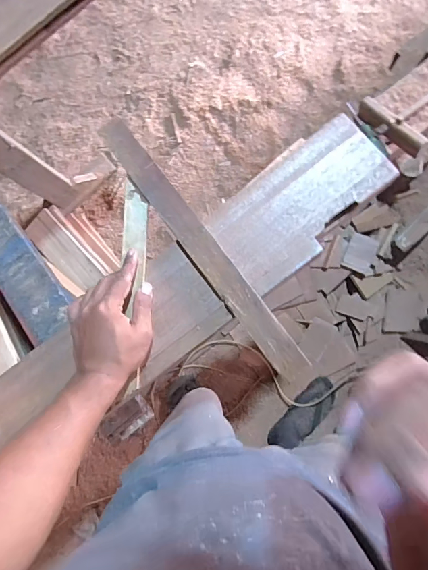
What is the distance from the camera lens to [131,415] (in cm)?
59.7

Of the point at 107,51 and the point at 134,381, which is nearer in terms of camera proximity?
the point at 134,381

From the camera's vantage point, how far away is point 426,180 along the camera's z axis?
110.6 centimetres

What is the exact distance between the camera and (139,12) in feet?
4.77

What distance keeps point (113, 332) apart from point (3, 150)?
2.737ft

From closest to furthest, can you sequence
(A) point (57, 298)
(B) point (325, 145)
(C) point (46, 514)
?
(C) point (46, 514)
(B) point (325, 145)
(A) point (57, 298)

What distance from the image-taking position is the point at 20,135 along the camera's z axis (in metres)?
1.48

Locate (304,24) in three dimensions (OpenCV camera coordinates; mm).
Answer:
(315, -904, 1384)

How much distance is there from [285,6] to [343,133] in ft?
3.92

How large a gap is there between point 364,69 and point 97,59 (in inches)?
37.05

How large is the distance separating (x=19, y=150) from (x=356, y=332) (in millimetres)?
1113

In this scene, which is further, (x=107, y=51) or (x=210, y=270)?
(x=107, y=51)

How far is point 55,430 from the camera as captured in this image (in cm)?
38.8

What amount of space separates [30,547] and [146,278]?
1.005ft

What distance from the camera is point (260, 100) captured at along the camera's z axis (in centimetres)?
137.0

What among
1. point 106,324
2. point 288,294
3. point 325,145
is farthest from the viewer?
point 288,294

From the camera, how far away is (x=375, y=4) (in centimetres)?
135.6

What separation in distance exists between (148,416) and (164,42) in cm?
137.2

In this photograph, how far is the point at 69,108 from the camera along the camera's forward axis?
1.49m

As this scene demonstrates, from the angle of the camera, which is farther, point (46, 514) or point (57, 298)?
point (57, 298)

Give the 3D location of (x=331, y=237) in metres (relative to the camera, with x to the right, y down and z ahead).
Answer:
(0.348, -0.142, 1.171)

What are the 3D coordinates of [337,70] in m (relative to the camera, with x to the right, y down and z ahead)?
(0.414, -0.717, 1.333)

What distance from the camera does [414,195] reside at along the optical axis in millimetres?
1129
